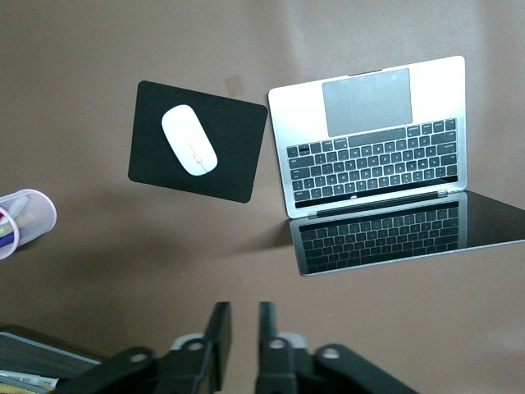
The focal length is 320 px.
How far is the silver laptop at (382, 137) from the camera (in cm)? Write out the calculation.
Real size ≈ 29.9 cm
Endpoints: (278, 155), (465, 124)
Apparent size = √((465 − 278)² + (155 − 124)²) = 190 px
Depth = focal length × real size / apparent size = 320 × 29.9 / 190 = 50.4 cm
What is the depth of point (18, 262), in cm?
56.4
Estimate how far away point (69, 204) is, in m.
0.54
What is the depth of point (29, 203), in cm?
50.5
